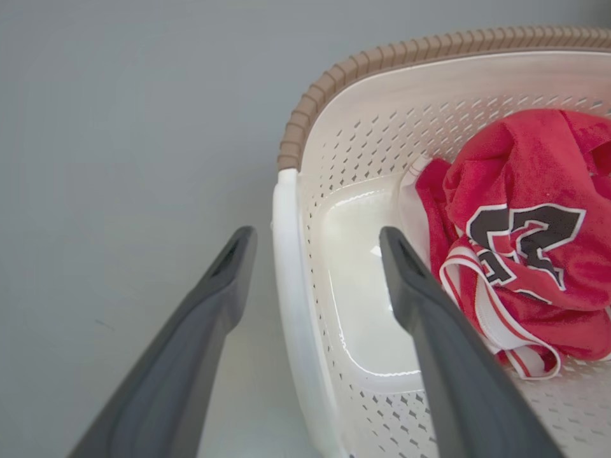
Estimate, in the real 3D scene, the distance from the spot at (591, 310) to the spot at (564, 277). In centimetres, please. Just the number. 2.3
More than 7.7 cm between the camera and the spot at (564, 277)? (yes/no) Yes.
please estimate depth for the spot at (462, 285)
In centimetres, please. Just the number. 20.4
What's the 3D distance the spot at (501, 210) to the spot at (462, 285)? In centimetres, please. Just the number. 5.6
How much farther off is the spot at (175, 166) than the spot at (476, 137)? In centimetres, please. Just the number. 6.9
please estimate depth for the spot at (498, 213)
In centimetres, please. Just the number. 17.9
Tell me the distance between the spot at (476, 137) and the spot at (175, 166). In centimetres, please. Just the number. 21.9
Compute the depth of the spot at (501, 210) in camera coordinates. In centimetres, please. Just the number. 17.8
